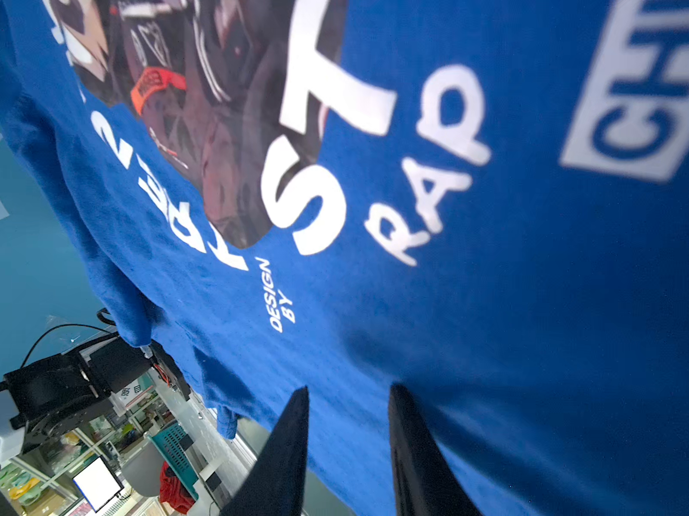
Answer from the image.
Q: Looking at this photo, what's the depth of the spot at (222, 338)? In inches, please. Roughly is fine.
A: 7
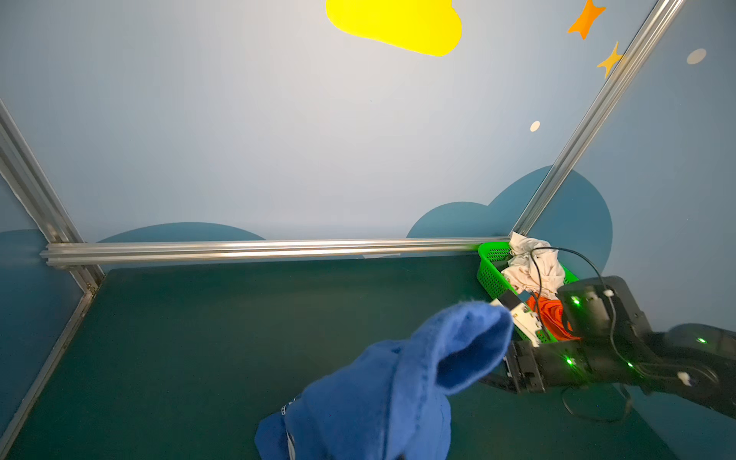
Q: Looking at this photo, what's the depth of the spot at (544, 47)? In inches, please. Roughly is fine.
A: 20
